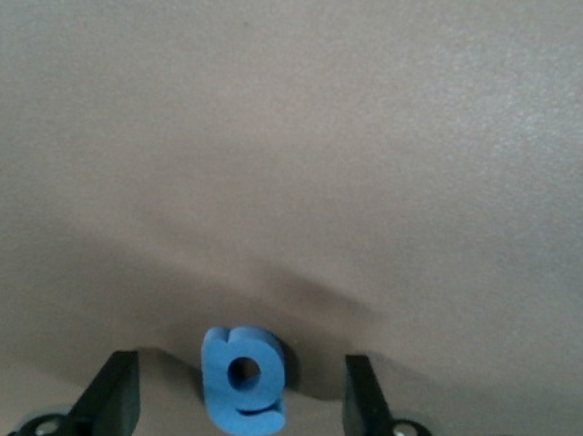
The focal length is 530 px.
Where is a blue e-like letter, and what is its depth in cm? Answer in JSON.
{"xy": [243, 357], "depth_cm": 15.5}
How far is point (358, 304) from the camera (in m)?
0.152
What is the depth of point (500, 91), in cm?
13.6
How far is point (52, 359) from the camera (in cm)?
15.8
